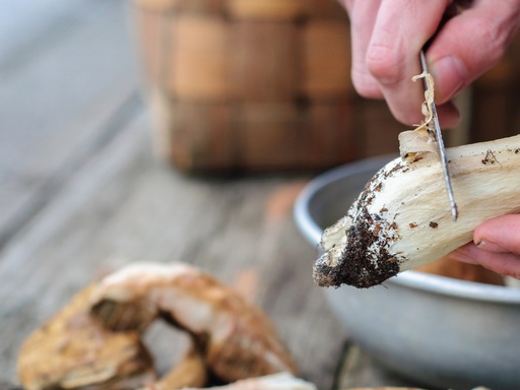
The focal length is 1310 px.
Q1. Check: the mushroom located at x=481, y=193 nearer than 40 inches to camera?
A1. Yes

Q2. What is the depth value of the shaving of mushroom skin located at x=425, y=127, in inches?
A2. 20.5 inches, roughly.

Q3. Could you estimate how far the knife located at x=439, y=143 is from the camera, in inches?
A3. Its depth is about 20.1 inches.

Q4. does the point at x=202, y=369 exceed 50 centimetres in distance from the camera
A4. Yes

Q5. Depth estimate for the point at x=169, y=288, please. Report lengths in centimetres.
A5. Close to 64.7 centimetres.

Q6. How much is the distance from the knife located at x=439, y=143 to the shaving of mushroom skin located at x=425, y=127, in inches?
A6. My estimate is 0.5 inches.

